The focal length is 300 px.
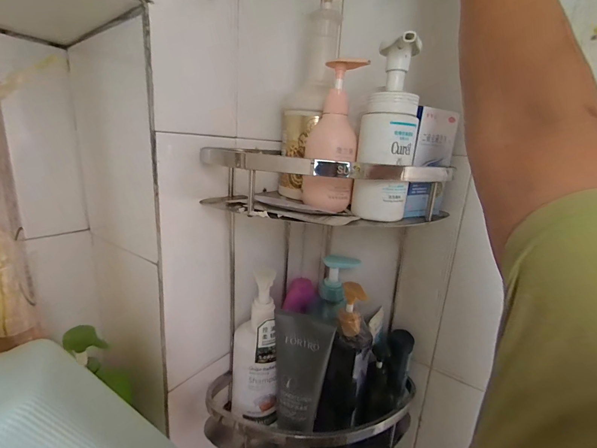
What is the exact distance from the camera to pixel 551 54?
0.193 m

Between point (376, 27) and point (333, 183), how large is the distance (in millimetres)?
242

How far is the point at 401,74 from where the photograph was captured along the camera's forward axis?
0.958 feet

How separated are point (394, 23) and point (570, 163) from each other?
30.0cm

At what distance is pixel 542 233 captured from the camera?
17.6 cm

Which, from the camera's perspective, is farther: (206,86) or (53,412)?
(206,86)

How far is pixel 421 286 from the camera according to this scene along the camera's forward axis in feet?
1.404

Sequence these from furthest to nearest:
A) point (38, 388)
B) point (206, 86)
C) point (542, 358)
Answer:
point (206, 86) → point (542, 358) → point (38, 388)

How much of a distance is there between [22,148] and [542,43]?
0.523 metres

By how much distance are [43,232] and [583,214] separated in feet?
1.768

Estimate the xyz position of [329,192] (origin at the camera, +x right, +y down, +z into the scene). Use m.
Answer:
(0.033, -0.033, 0.319)

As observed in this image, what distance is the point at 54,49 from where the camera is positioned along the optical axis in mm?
368

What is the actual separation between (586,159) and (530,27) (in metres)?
0.098

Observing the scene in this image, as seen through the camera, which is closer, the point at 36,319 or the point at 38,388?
the point at 38,388

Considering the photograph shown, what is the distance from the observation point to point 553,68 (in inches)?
7.51

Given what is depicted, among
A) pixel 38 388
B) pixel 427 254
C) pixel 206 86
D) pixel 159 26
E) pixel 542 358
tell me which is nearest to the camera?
pixel 38 388

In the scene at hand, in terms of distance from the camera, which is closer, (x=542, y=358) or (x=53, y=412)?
(x=53, y=412)

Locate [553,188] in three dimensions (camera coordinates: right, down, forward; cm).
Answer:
(15.3, -2.1, 18.1)

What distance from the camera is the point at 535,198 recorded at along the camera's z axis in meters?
0.186

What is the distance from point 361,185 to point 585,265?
18.4 centimetres

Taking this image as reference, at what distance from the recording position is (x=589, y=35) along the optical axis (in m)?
0.296

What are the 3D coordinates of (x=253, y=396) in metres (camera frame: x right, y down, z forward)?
(-0.059, 0.222, 0.390)

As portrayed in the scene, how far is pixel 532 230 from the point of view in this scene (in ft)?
0.594
